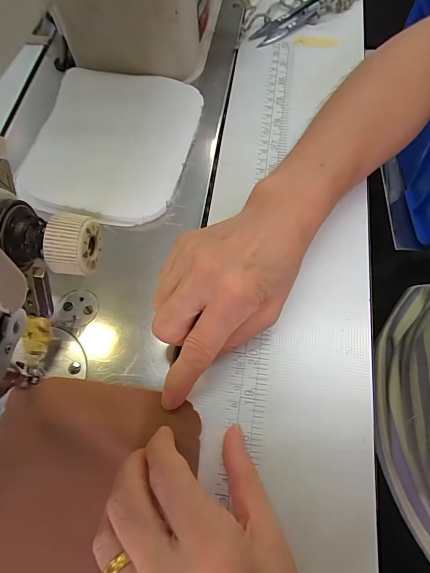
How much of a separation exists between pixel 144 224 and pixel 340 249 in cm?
15.2

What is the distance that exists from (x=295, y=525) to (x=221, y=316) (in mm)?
121

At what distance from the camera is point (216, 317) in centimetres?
18.1

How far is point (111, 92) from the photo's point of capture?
0.975ft

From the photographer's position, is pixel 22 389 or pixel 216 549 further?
pixel 22 389

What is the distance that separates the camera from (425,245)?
1.761 feet

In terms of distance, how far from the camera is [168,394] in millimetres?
201

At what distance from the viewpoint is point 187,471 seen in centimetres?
15.9

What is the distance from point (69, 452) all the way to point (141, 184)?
0.190 metres

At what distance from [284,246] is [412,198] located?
1.492ft

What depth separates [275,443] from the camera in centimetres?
20.9

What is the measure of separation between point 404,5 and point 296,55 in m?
1.204

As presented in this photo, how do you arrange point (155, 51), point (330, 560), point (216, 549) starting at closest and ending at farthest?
point (216, 549), point (330, 560), point (155, 51)

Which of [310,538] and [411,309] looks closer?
[310,538]

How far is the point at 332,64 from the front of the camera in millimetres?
338

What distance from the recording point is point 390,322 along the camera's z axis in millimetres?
378

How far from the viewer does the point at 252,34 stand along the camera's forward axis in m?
0.353

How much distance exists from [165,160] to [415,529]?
0.369 metres

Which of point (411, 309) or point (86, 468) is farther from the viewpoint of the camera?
point (411, 309)

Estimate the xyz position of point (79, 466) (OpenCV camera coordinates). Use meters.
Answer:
(-0.077, 0.102, 0.203)

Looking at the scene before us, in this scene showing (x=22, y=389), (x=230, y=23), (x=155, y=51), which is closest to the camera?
(x=22, y=389)

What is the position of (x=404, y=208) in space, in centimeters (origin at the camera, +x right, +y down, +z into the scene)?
(30.2, -12.5, 57.0)

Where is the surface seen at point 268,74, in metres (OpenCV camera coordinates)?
(0.049, -0.195, 0.327)
